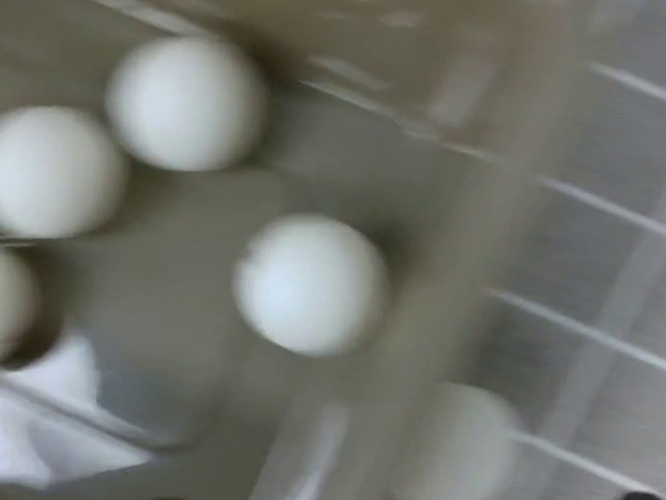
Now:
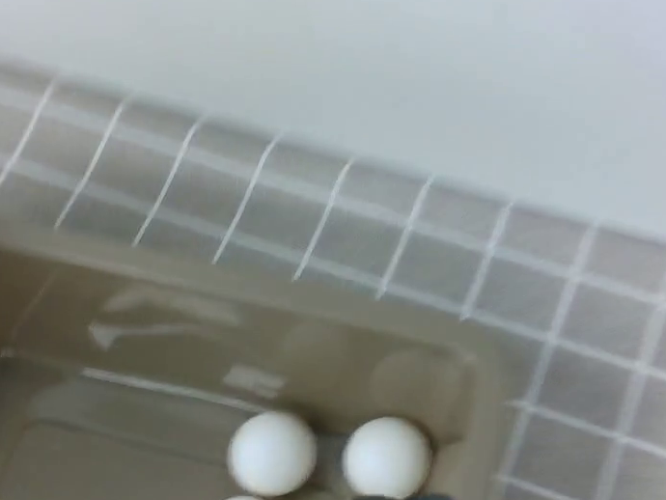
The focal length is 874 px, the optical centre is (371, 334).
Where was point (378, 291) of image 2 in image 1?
out of view
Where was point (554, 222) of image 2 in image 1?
out of view
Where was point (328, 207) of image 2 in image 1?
out of view
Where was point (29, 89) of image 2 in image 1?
out of view
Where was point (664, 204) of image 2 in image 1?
out of view
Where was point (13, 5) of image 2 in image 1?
out of view
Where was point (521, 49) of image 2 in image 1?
out of view
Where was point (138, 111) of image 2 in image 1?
out of view
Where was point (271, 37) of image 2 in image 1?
out of view
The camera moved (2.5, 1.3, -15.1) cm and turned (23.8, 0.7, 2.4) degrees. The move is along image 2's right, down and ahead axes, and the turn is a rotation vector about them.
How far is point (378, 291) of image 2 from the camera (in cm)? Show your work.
Same point in image 1: out of view, so can't triangulate
Depth by eye ≈ 46.6 cm
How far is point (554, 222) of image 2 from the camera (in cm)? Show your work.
Same point in image 1: out of view, so can't triangulate
Depth by eye ≈ 47.6 cm
